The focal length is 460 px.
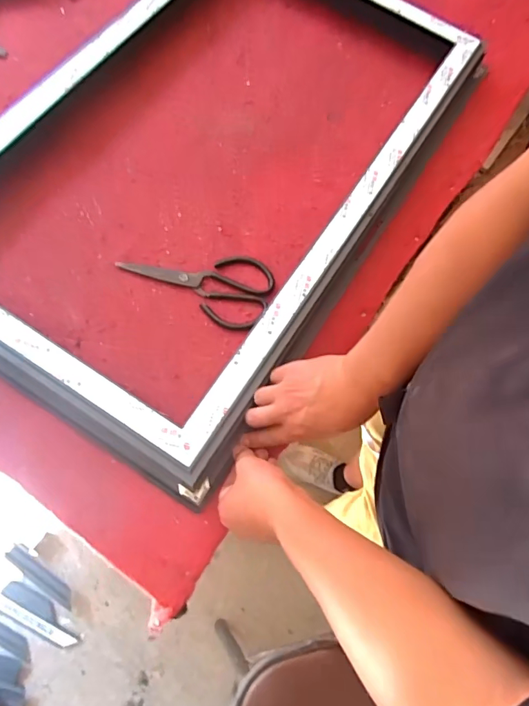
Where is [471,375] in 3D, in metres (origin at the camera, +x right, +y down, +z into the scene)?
(0.142, 0.015, 0.315)

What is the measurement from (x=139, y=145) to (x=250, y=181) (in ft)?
0.615

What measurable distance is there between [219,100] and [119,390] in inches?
22.15

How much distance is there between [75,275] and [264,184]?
0.332 meters

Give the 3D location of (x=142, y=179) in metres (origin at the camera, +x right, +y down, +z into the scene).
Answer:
(-0.194, -0.277, 0.734)

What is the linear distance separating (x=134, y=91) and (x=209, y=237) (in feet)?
0.951

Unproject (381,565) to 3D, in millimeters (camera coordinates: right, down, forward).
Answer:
(98, 176, 387)

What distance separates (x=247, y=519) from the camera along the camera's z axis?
493 millimetres

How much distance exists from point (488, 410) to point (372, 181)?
1.639ft

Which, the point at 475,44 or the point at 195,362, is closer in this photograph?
the point at 195,362

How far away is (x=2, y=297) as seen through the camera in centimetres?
65.3

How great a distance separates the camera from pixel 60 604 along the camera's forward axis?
125.4 cm

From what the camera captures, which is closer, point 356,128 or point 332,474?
point 356,128

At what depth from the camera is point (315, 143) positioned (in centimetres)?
80.3

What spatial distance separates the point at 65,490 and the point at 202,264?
0.361 meters

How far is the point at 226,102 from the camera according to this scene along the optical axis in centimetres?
81.7

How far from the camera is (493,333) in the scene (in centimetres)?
31.8

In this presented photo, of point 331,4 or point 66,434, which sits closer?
point 66,434

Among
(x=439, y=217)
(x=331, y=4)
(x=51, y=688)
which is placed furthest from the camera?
(x=51, y=688)

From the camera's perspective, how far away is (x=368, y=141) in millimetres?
804

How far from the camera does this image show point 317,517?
44.7 cm

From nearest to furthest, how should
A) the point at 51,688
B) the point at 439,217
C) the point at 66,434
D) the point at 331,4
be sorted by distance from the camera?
the point at 66,434
the point at 439,217
the point at 331,4
the point at 51,688

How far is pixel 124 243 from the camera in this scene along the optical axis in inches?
27.27
